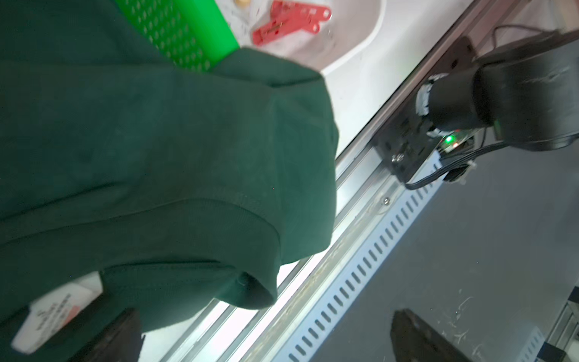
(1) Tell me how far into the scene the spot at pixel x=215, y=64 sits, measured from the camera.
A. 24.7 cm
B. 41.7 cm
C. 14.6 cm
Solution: C
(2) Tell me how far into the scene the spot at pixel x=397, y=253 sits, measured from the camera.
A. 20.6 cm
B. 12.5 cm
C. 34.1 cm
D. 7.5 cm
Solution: C
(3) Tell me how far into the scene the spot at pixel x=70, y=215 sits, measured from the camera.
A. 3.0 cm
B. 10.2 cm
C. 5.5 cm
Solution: B
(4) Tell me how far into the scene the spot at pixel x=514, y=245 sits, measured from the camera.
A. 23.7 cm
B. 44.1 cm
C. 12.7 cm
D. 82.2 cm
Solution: B
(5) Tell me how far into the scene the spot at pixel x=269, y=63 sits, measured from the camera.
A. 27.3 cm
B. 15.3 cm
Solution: B
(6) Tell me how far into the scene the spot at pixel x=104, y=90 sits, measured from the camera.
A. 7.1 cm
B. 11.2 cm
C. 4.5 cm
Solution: B
